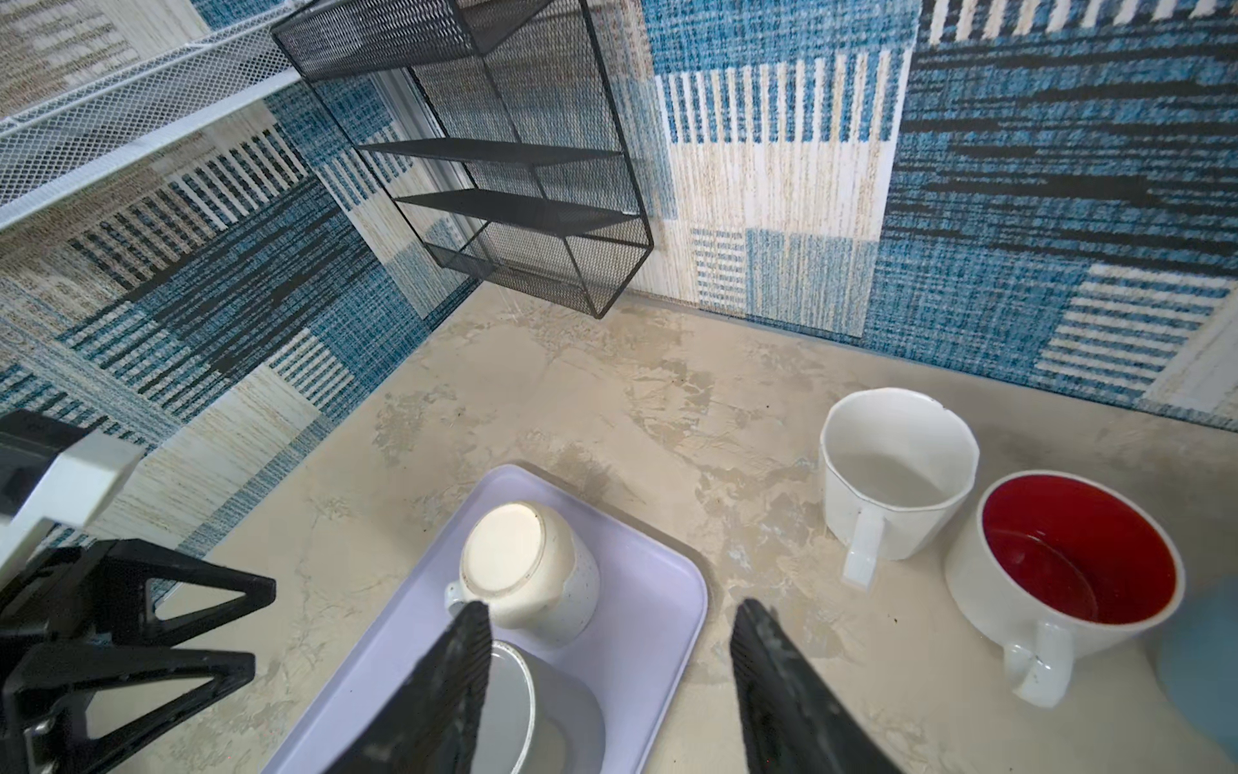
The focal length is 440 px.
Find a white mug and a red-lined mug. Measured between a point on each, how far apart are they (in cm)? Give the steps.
White mug: pixel (526, 562), depth ≈ 30.8 cm
Red-lined mug: pixel (1064, 565), depth ≈ 29.1 cm
Offset across the image ≈ 36.3 cm
Depth offset = 30.8 - 29.1 = 1.7 cm
Straight-line distance = sqrt(offset across the image^2 + depth offset^2) = sqrt(36.3^2 + 1.7^2) = 36.3 cm
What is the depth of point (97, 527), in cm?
51.7
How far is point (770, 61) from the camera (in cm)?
35.6
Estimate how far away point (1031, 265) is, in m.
0.343
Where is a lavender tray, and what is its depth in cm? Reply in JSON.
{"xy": [629, 654], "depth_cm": 34.0}
